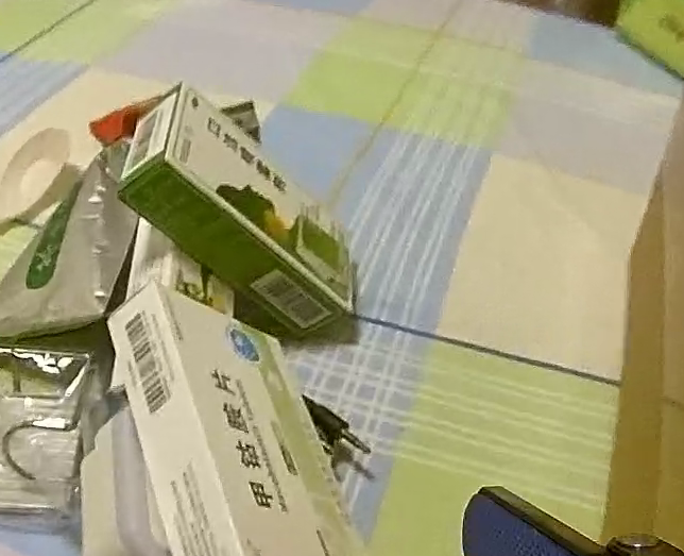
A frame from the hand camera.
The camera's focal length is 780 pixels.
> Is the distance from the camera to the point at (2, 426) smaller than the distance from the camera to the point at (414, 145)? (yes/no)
yes
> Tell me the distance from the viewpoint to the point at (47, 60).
Depth: 548 millimetres.
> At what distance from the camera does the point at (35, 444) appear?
The camera is 280 millimetres from the point at (35, 444).
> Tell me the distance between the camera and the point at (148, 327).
I'd estimate 255 millimetres.
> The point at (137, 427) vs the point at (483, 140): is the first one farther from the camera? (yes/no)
no
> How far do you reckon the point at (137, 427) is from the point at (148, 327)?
My estimate is 34 millimetres.
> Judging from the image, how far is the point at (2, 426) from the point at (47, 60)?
roughly 355 millimetres
